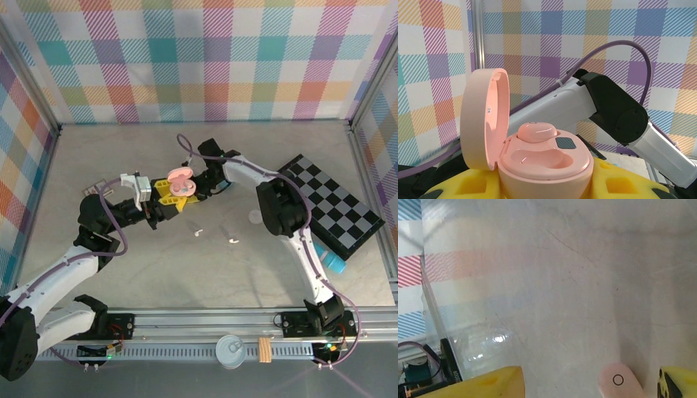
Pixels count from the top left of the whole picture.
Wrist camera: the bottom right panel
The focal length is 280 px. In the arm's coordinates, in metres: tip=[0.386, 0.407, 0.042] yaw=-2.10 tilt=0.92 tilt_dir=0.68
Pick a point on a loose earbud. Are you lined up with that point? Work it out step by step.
Loose earbud: pixel (619, 388)
Going straight down, the gripper lands at: (643, 357)
Offset right in the picture: about -0.003 m
Offset up in the picture: about -0.011 m
Picture right, in the arm's axes = (cos(yaw), sin(yaw)) = (cos(-2.10), sin(-2.10)) = (-0.505, -0.863)
Picture up, in the arm's axes = (-sin(yaw), cos(yaw)) = (0.863, -0.505)
Move = offset right * picture right + offset up * picture up = -0.003 * (-0.505, -0.863) + (-0.011) * (0.863, -0.505) = (-0.008, 0.008) m
Target = tip + move = (0.386, 0.407) + (-0.008, 0.008) = (0.378, 0.415) m
Distance to move = sqrt((-0.008)^2 + 0.008^2) = 0.011 m
Lined up (within 0.02 m)? 0.011 < 0.02, so yes
